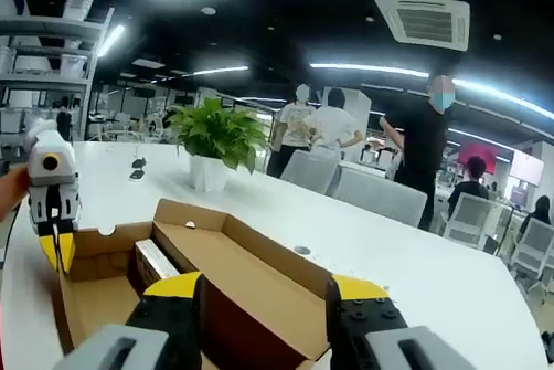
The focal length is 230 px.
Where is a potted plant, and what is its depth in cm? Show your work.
Location: (221, 137)
Endpoints: (188, 152), (260, 127)
Span in pixels = sqrt((260 - 188)**2 + (152 - 127)**2) = 76 px
Actual span ~ 27.0 cm
Distance from the camera = focal length * actual span / span in pixels = 230 * 27.0 / 76 = 81.7 cm
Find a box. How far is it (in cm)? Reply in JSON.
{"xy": [265, 340], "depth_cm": 17.2}
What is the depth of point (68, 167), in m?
0.237
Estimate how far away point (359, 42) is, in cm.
301.2
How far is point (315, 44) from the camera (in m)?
3.537
